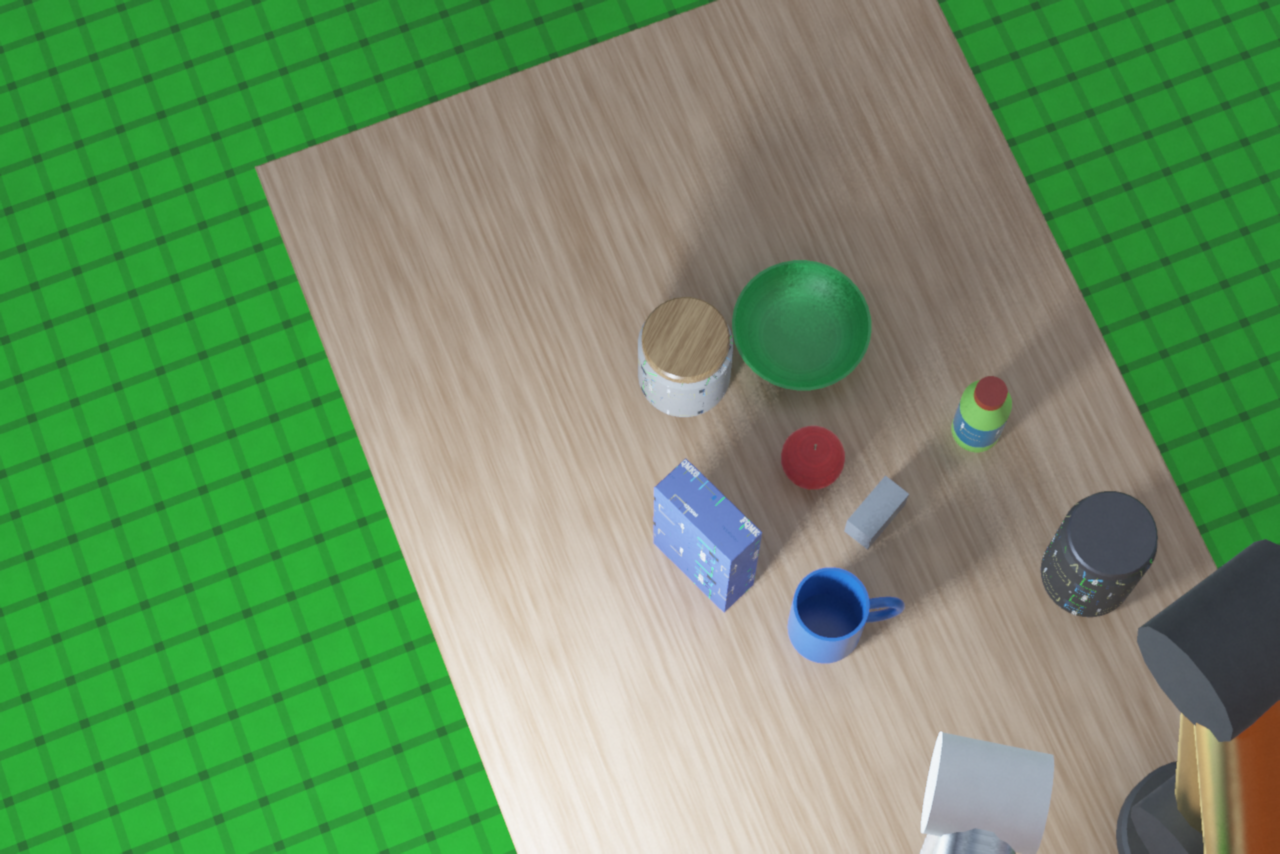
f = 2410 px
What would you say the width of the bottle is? 0.05 m
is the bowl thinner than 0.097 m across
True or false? False.
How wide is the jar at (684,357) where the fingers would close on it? Best guess: 0.09 m.
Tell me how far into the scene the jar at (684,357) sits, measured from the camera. It's 2.24 m away.
